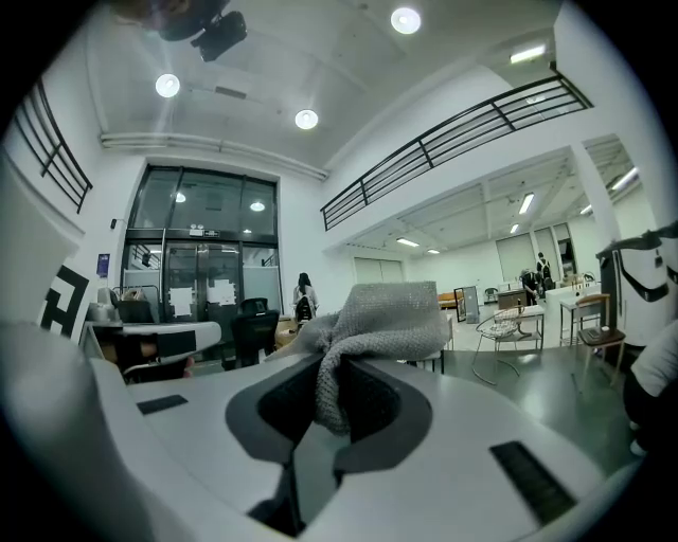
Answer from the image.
**Where along the depth axis is the spot at 213,220, counting from the camera? No need to be exact.**
3.0 metres

**The spot at 420,185 or the spot at 304,154, farther from camera?**
The spot at 304,154

**What distance separates the spot at 458,201 from the camera? No need to be exact.**
2.6 metres

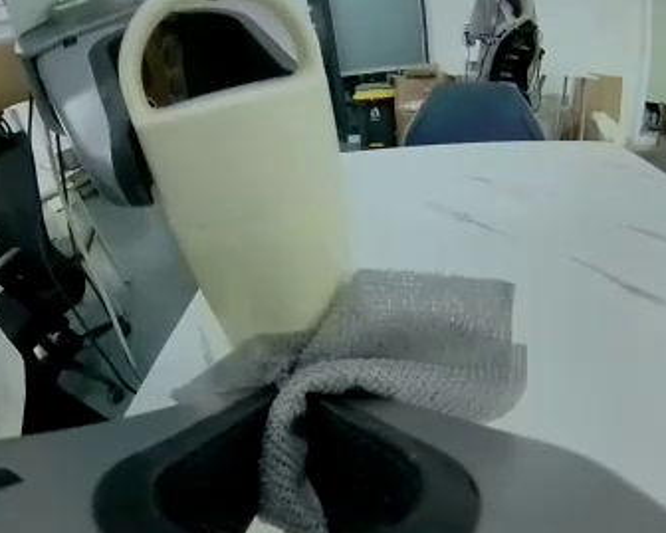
**Where along the depth axis is the spot at 292,302, counting from the camera? No need to be exact.**
0.1 metres

**The spot at 544,274 or the spot at 371,117, farther from camera?**
The spot at 371,117

**What distance separates the spot at 64,314 from the camera? No need to be exact.**
0.8 metres

